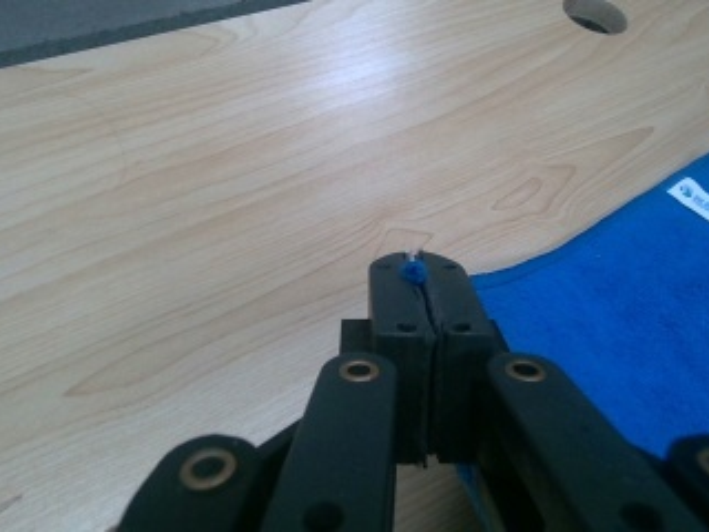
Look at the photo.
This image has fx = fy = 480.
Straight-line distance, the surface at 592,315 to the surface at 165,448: 18 centimeters.
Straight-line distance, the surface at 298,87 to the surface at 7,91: 14 centimeters.
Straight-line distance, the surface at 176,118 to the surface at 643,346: 24 centimeters.
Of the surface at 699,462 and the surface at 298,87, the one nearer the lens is the surface at 699,462.
